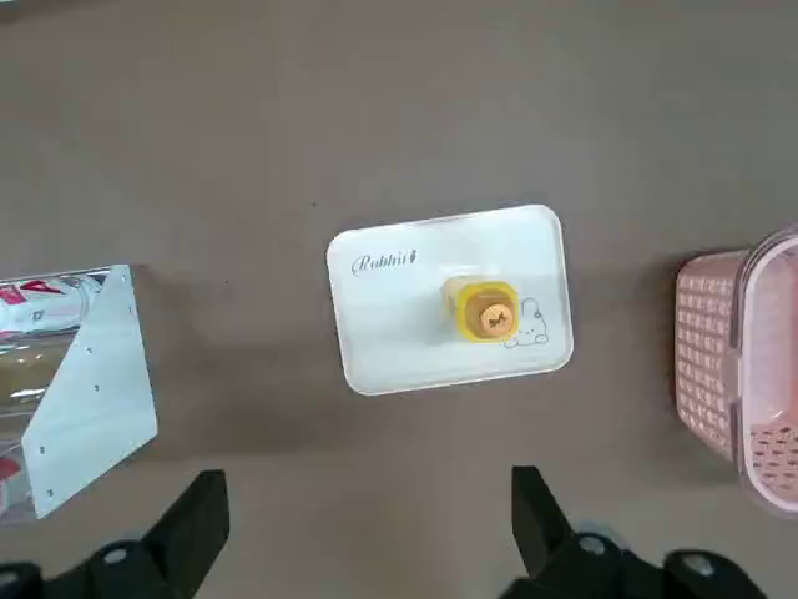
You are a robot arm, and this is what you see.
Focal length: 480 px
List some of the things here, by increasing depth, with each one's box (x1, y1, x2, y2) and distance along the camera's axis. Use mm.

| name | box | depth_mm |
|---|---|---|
| yellow cylindrical container | [443, 276, 519, 342] | 433 |
| pink plastic basket | [676, 228, 798, 517] | 482 |
| white plastic bottle | [0, 275, 102, 338] | 553 |
| white rectangular tray | [327, 205, 572, 396] | 645 |

